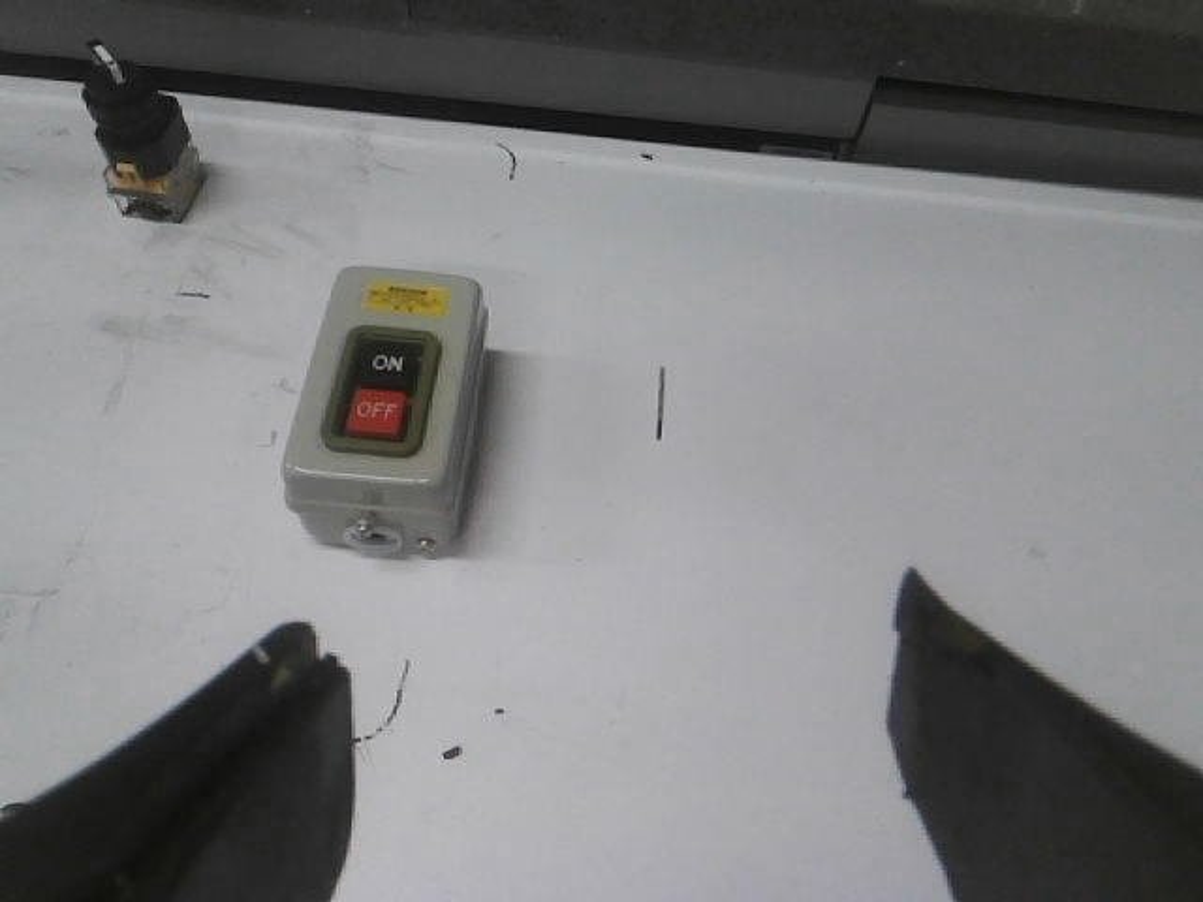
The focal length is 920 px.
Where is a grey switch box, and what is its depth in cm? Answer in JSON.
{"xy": [378, 455], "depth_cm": 30.8}
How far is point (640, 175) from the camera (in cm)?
46.9
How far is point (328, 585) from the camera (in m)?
0.336
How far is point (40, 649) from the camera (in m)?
0.316
